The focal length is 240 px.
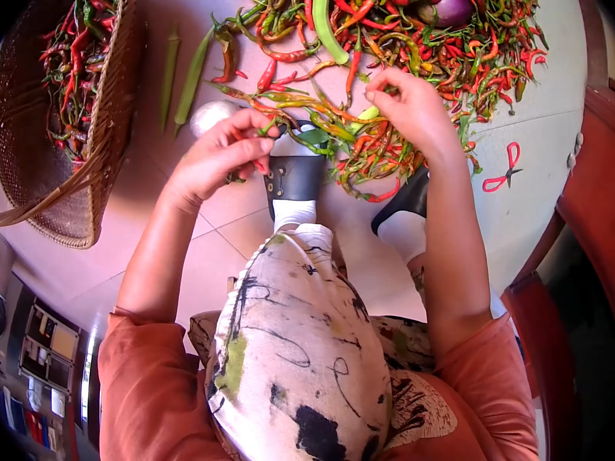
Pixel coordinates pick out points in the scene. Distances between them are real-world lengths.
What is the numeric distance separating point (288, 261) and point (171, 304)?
0.19m

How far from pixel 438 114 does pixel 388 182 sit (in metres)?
0.28

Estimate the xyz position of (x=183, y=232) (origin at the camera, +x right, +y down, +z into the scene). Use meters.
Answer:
(-0.146, 0.002, 0.251)

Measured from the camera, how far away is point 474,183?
1.576ft

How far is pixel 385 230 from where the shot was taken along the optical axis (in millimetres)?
503

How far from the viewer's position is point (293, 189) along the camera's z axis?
1.247 ft

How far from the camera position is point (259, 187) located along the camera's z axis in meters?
0.45

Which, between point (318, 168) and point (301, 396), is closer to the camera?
point (301, 396)

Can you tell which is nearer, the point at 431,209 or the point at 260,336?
the point at 260,336

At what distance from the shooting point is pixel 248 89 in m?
0.31

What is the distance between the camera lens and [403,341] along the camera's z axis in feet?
1.13

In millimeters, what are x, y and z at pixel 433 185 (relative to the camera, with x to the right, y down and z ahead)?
(135, -48, 224)

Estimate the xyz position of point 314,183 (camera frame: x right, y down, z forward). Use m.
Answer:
(0.012, -0.077, 0.387)

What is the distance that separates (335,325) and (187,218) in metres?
0.20

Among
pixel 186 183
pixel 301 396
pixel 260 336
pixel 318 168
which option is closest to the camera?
pixel 301 396

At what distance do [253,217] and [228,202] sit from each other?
71 mm

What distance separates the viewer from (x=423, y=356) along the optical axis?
30.9 cm

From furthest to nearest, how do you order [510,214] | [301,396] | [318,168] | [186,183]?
[510,214]
[318,168]
[186,183]
[301,396]

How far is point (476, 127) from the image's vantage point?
1.197 ft

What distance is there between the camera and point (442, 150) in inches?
7.83

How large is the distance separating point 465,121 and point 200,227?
0.61 meters

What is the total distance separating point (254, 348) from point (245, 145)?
17.9cm

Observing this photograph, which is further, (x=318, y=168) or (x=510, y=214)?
(x=510, y=214)
